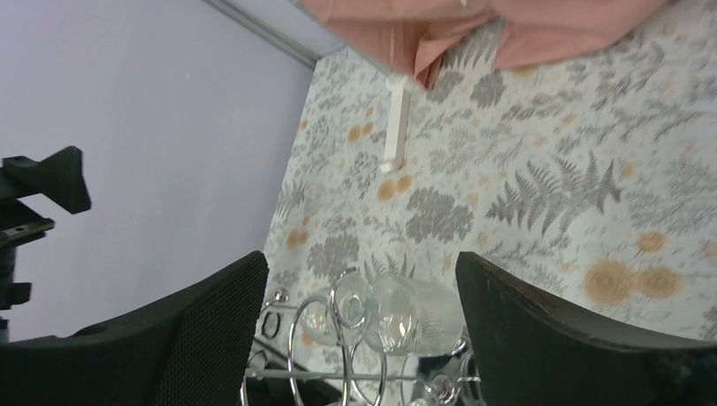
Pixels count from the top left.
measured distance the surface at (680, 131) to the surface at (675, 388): 44.4 centimetres.
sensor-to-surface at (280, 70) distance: 100.6 centimetres.
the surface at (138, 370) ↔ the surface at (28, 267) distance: 83.8 centimetres.
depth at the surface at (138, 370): 6.3 centimetres.
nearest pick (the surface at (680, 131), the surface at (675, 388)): The surface at (675, 388).
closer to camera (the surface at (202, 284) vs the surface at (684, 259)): The surface at (202, 284).
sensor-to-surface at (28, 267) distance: 68.5 centimetres.
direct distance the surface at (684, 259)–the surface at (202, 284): 42.0 centimetres.
